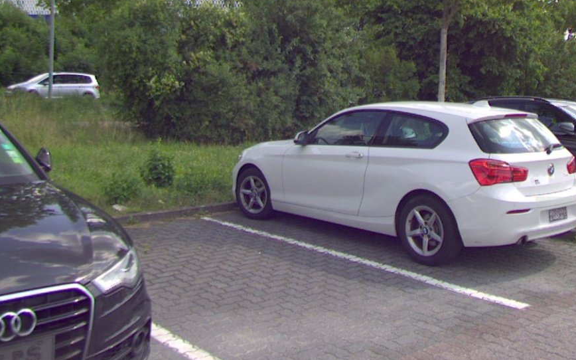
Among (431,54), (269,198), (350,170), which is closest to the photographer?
(350,170)

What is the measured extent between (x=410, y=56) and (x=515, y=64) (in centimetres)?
373

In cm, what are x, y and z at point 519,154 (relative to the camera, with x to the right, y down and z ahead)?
(202, -21, 570)

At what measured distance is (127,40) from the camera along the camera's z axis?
45.5 feet

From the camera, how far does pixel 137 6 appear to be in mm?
14842

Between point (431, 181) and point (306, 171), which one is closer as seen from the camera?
point (431, 181)

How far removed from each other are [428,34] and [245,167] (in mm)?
13412

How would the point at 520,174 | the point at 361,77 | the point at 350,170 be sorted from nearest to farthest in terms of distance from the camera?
the point at 520,174
the point at 350,170
the point at 361,77

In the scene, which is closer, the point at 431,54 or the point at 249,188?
the point at 249,188

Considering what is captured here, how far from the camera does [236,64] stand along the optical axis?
14.9 m

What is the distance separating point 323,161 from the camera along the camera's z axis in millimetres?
7071

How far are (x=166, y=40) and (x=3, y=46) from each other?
42.0 meters

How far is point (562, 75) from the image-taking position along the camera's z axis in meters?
25.4

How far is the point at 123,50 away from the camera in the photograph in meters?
13.9

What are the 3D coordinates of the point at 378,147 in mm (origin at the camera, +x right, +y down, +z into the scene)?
(898, -305, 6515)

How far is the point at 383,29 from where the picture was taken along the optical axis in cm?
2093

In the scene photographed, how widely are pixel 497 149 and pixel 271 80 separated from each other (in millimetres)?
10178

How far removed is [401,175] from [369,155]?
46 centimetres

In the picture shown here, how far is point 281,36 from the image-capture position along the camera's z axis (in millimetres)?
16383

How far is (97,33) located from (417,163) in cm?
1123

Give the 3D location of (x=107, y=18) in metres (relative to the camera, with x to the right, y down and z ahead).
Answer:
(-4.04, -3.48, 14.62)

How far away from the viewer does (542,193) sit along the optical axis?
5.78 meters

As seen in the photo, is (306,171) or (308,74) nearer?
(306,171)
